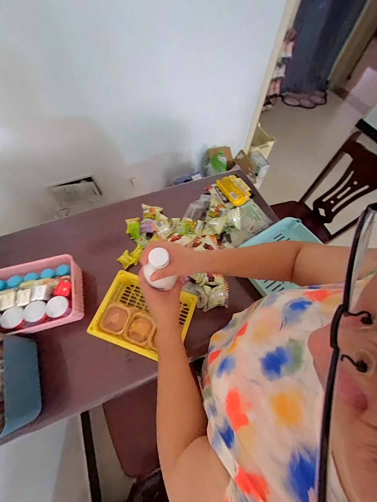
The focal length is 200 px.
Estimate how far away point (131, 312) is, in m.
0.639
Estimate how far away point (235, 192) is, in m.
0.922
